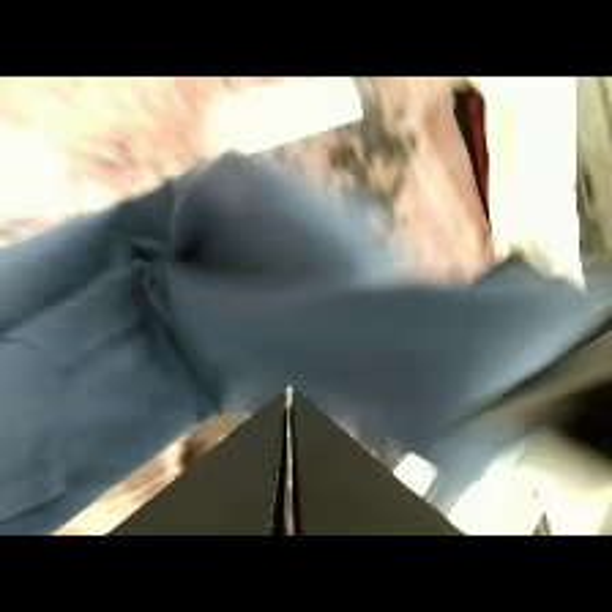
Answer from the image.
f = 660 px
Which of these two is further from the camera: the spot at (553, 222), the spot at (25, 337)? spot at (553, 222)
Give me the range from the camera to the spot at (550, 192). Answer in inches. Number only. 38.4
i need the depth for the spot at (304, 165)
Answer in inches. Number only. 23.8
